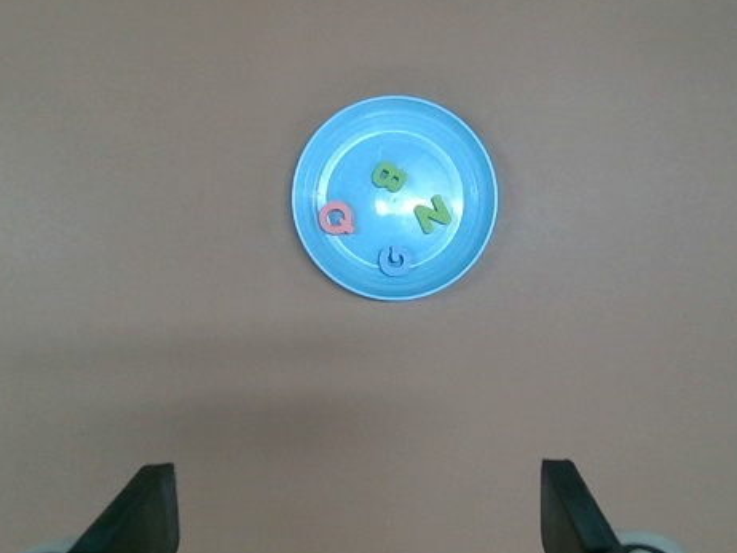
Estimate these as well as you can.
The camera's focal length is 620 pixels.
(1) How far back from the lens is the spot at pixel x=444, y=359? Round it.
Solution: 62 centimetres.
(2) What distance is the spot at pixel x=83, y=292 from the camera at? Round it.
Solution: 63 centimetres.
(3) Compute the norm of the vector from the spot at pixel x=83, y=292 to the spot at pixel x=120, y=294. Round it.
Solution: 4 centimetres.
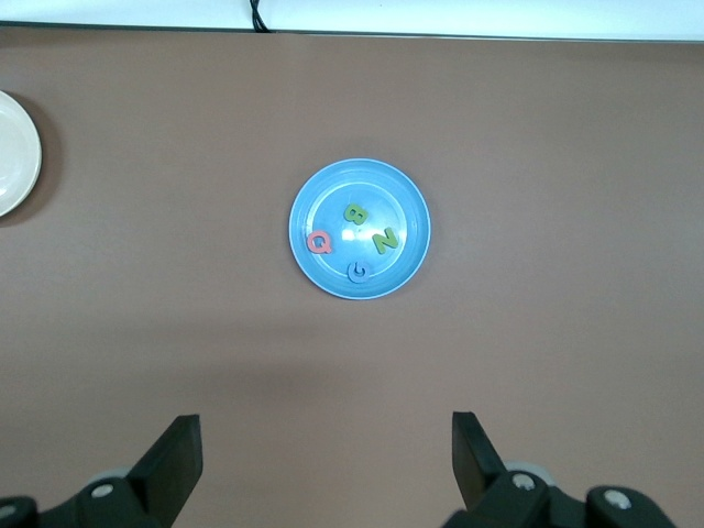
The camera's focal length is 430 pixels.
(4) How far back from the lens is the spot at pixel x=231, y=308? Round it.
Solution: 61 centimetres.
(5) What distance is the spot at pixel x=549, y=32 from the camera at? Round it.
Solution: 62 centimetres.
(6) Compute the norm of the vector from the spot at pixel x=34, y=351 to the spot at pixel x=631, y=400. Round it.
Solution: 87 centimetres.
